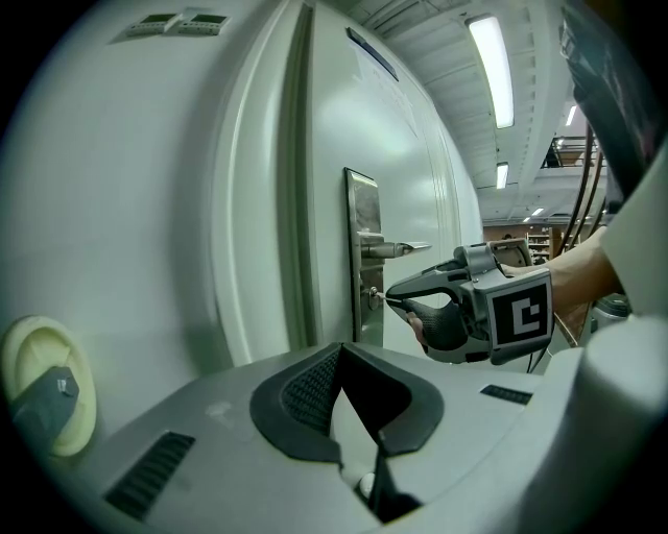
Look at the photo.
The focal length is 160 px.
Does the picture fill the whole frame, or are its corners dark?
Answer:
The corners are dark, as the wide fisheye view fades to black there.
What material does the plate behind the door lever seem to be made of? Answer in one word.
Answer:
Metal
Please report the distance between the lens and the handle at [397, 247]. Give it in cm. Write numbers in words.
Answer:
Twenty-one centimetres
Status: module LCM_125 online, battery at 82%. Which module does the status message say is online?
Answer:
The module online is LCM_125.
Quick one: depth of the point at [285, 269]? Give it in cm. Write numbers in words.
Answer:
Eighteen centimetres
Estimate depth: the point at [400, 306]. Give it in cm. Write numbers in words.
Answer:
Twenty centimetres
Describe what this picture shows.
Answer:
A fisheye view shows a hand-held gripper with a black and white square marker reaching toward the lock on a pale door, with part of another gripper in the foreground.
